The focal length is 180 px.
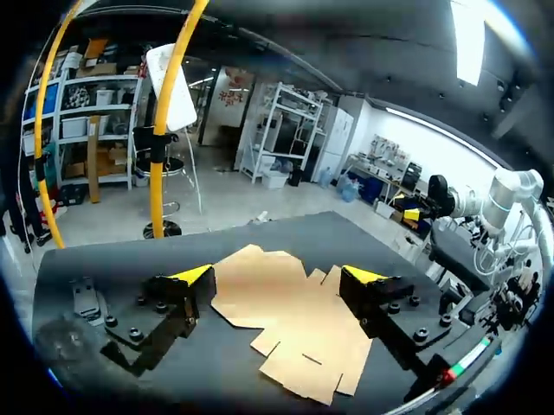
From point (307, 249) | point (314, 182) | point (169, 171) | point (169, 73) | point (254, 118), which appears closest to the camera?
point (169, 73)

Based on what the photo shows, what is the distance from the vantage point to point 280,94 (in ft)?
9.06

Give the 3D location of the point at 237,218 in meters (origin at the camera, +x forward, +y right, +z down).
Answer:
(2.006, -0.457, 0.172)

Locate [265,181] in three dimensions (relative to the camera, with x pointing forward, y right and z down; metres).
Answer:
(3.172, -0.230, -0.366)

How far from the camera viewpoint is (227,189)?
2620 mm

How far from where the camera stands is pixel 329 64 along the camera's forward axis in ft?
10.06

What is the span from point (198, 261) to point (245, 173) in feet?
10.21

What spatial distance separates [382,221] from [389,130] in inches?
104.24

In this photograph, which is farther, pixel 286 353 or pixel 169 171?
pixel 169 171

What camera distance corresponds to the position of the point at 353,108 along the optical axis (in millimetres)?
4155

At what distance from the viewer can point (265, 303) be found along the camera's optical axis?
12.94 inches

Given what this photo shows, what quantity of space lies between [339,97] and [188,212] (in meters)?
4.91

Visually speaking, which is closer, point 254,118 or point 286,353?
point 286,353

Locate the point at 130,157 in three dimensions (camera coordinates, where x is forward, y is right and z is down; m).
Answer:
(1.580, -1.743, -0.532)

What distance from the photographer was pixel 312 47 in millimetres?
2510

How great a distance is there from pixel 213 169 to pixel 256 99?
1.53 metres

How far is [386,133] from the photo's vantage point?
4.13 metres

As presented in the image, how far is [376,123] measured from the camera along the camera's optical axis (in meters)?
4.30

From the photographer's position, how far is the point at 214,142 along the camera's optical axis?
13.299ft

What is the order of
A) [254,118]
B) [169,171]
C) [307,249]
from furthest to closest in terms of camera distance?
[254,118], [169,171], [307,249]

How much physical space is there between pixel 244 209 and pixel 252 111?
1.95 m

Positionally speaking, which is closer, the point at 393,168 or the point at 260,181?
the point at 260,181

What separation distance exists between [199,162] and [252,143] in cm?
119.4
